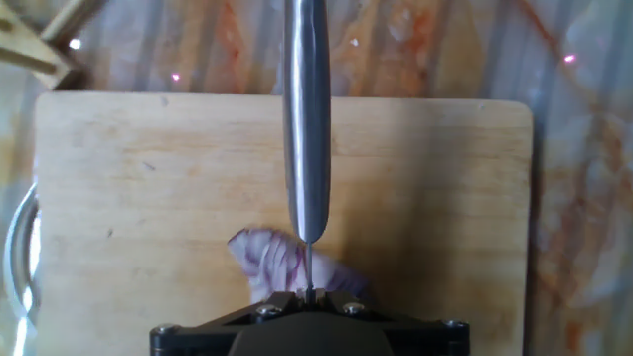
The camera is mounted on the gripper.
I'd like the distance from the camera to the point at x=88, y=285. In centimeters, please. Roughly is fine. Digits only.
31
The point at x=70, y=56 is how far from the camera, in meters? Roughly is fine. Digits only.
0.33
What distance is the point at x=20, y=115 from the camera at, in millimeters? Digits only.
329
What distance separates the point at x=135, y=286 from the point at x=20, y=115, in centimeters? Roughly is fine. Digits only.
15
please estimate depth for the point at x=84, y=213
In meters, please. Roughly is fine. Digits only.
0.31
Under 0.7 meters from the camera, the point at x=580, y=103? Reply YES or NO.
YES.
